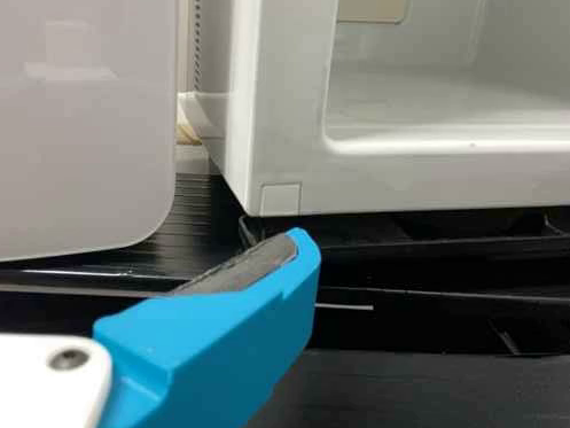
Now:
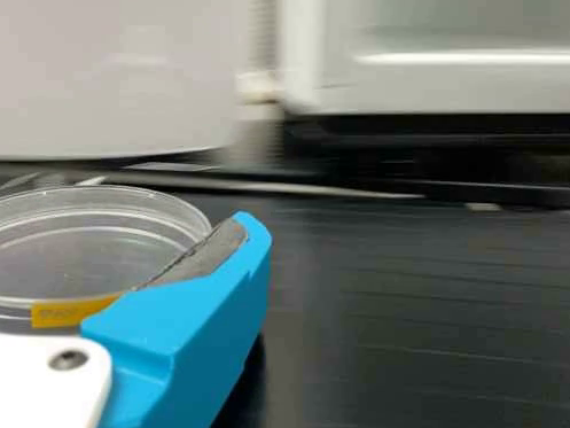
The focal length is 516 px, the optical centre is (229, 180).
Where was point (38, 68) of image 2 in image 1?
out of view
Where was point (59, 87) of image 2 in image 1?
out of view
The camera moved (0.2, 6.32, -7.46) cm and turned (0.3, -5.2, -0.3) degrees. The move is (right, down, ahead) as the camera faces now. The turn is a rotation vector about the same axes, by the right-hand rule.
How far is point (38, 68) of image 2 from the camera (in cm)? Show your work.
Match in image 1: out of view, so can't triangulate
Estimated depth ≈ 33.9 cm
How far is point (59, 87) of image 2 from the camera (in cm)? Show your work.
Match in image 1: out of view, so can't triangulate
Estimated depth ≈ 34.3 cm
